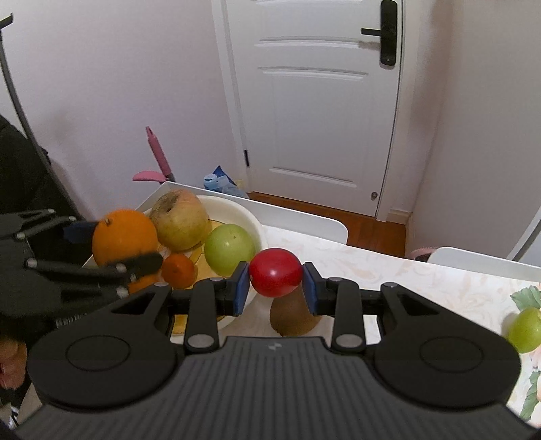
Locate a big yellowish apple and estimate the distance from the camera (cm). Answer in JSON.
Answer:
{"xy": [179, 220], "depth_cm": 26.5}

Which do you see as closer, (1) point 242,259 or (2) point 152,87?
(1) point 242,259

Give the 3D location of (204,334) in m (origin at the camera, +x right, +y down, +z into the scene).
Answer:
(-0.019, 0.034, 0.061)

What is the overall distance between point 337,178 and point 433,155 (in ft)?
1.724

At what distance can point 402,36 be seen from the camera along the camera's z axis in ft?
2.303

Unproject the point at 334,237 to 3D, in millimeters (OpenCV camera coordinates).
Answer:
(72, 31, 294)

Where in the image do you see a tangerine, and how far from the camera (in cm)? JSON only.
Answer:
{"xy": [178, 271], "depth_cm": 24.7}

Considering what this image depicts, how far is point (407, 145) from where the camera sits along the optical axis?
100.7 centimetres

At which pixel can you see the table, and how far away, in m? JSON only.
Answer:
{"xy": [423, 274], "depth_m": 0.252}

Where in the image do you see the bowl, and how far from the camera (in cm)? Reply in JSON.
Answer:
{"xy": [252, 223], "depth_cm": 29.2}

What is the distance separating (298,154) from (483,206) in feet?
3.247

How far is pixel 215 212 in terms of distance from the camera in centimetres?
33.2

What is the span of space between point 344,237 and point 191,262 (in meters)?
0.176

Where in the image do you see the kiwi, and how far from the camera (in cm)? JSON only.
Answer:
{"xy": [294, 316], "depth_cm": 21.1}

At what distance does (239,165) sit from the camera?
148.9 centimetres

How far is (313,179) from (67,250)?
119.1cm

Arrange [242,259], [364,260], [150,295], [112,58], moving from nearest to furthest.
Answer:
[150,295], [242,259], [364,260], [112,58]

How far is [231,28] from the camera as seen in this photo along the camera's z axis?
37.08 inches

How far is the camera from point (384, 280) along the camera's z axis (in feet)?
0.841

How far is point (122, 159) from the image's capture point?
749 mm

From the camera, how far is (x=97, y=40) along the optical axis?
491mm

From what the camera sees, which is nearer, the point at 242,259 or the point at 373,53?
the point at 242,259

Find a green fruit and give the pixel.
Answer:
(526, 330)
